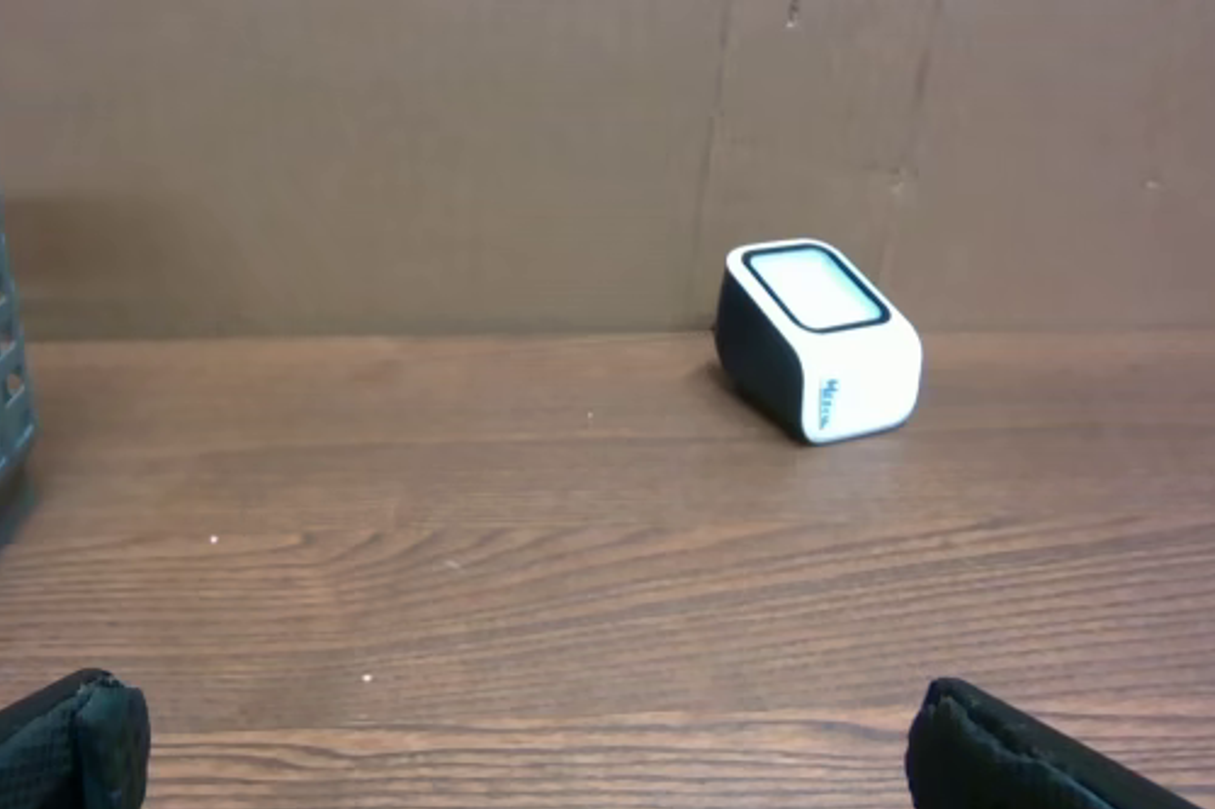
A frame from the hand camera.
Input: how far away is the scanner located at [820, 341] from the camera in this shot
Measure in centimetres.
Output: about 45.9 centimetres
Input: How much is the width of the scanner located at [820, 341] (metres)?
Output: about 0.146 metres
